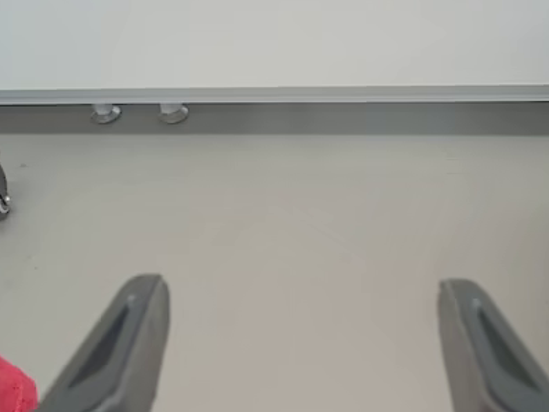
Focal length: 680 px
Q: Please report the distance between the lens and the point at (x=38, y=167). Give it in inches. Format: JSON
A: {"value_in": 36.2}
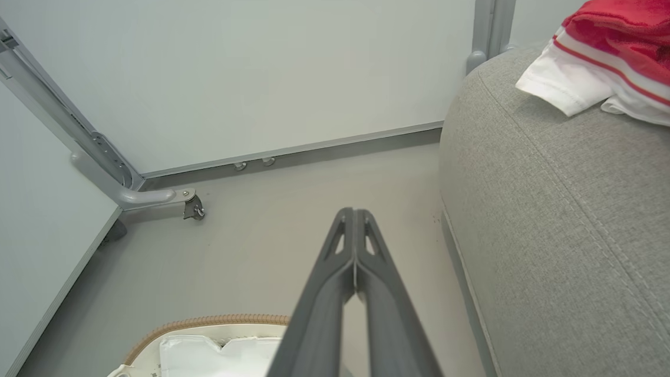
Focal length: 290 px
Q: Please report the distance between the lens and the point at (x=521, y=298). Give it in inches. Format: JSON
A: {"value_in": 9.2}
